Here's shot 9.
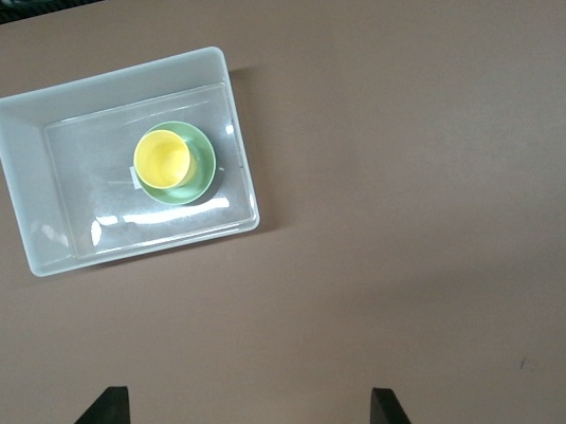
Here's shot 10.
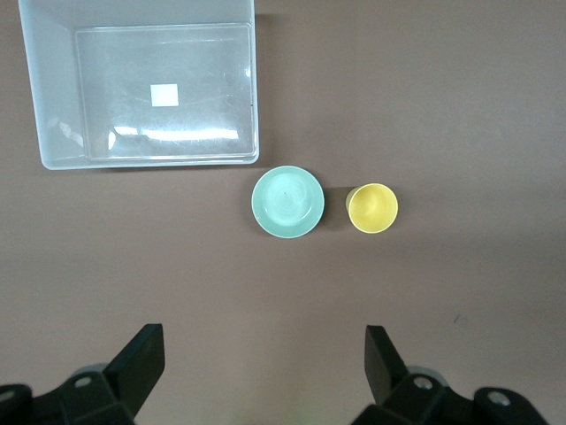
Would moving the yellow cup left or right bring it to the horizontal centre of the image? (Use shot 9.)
right
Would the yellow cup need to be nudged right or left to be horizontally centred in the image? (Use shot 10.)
left
